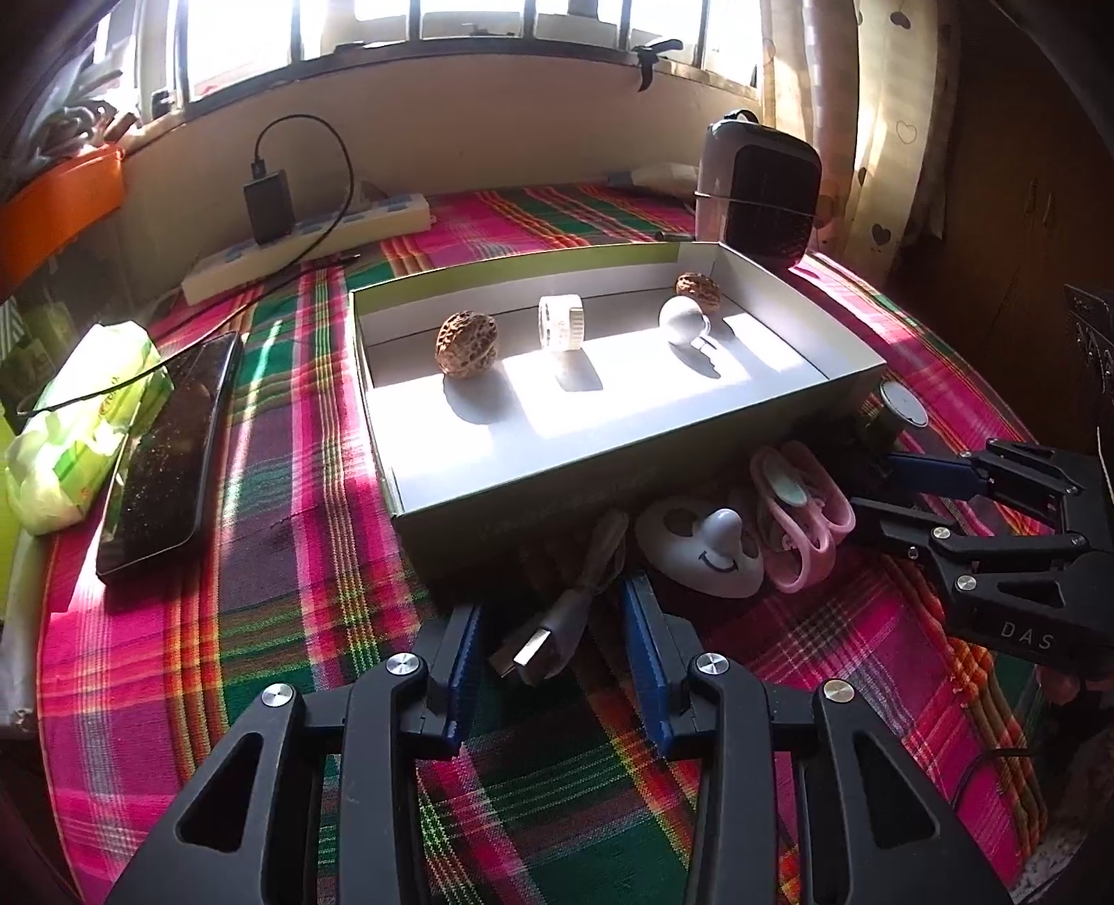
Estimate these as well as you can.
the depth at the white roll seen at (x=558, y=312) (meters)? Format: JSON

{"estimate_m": 0.188}

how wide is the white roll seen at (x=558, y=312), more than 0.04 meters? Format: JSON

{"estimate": false}

